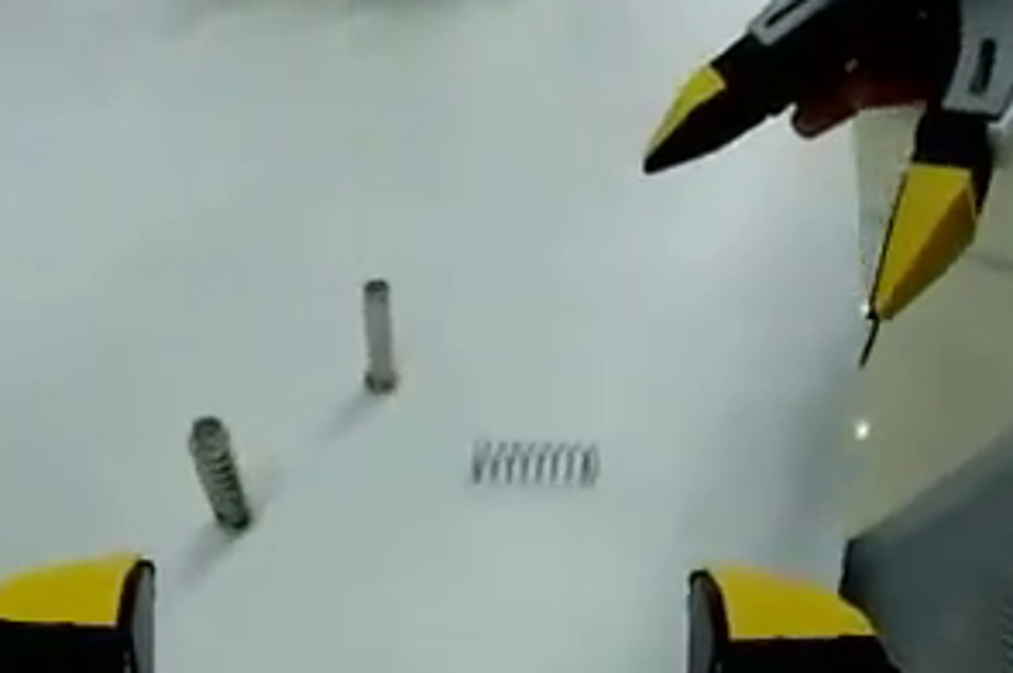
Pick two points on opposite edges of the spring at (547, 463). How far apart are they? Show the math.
Physical span ~ 5.5 cm
Endpoints: (472, 463), (599, 463)
Span in pixels = 599 - 472 = 127 px
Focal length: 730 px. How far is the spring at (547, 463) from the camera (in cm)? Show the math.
Depth = focal length * physical span / span in pixels = 730 * 5.5 / 127 = 31.6 cm
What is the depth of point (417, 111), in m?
0.563
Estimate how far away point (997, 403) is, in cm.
129.6
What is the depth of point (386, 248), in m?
0.418
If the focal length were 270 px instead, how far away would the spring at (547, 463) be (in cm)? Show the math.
Depth = focal length * physical span / span in pixels = 270 * 5.5 / 127 = 11.7 cm
